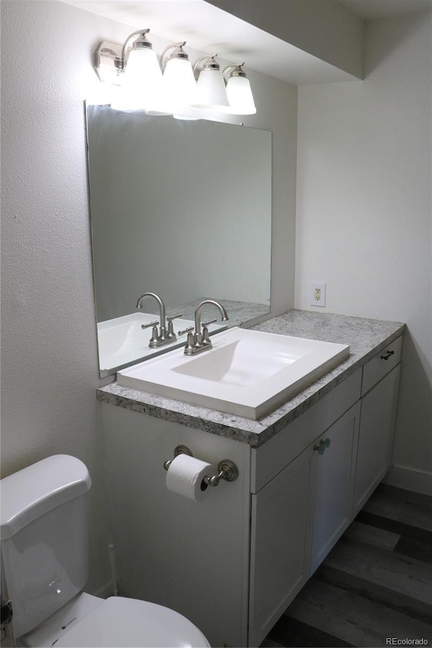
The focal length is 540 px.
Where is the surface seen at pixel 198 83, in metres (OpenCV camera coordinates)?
(-0.06, -0.81, 1.80)

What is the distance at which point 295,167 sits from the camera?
2.60 meters

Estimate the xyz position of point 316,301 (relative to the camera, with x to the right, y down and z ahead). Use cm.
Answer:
(50, -11, 267)

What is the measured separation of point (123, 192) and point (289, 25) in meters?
0.80

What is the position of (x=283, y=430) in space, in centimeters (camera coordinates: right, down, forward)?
(19, 30, 154)

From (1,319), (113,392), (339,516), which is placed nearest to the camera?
(1,319)

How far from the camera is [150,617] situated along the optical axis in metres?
1.33

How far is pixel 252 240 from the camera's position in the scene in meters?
2.40

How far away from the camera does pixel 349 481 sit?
2.12m

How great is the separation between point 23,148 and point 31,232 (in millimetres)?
212

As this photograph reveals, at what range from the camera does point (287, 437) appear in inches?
61.7

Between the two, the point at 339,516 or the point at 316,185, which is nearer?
the point at 339,516

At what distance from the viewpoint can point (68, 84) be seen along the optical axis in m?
1.45

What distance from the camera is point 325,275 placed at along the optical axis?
2.62 metres

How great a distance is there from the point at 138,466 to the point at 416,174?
1.66 m

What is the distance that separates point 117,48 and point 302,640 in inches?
75.4

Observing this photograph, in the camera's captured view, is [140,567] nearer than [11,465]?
No

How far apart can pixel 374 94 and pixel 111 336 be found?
1580mm

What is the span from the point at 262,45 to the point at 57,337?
3.93 ft

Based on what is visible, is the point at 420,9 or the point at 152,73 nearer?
the point at 152,73

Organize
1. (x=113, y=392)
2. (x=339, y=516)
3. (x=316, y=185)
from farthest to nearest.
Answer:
(x=316, y=185)
(x=339, y=516)
(x=113, y=392)

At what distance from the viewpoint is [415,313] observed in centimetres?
241

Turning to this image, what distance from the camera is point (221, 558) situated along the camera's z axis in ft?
5.07
